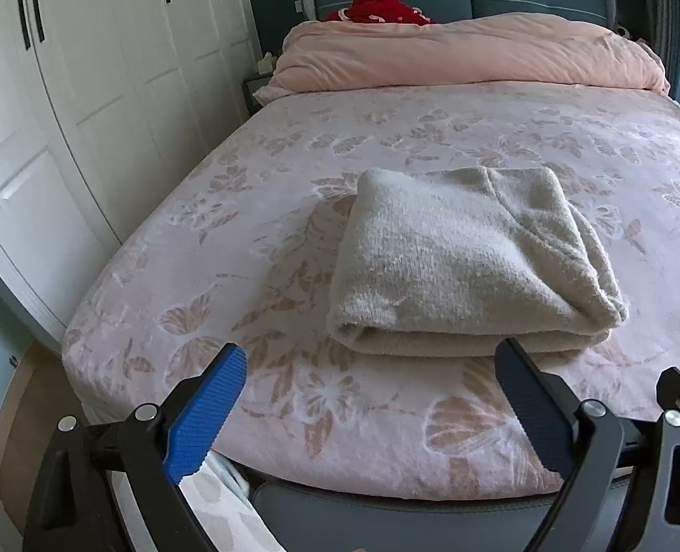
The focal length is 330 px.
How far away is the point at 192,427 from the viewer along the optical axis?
0.075 meters

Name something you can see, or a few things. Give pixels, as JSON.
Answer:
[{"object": "bed", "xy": [660, 161]}, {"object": "white wardrobe", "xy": [85, 82]}]

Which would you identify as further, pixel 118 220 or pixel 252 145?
pixel 118 220

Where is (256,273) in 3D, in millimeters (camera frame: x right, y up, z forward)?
(-101, 2, 382)

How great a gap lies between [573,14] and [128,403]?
7.771ft

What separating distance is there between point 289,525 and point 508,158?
598 mm

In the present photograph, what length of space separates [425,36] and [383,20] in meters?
0.367

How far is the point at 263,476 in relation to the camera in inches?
9.74

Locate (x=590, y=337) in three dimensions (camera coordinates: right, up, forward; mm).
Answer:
(212, -58, 214)

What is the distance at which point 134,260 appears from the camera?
45.5cm

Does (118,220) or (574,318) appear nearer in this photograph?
(574,318)

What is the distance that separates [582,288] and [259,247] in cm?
37.0

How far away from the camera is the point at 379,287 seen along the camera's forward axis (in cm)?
25.2

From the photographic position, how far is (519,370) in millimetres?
86

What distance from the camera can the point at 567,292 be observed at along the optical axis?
0.212m

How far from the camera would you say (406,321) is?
0.805 feet

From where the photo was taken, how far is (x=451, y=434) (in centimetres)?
22.0
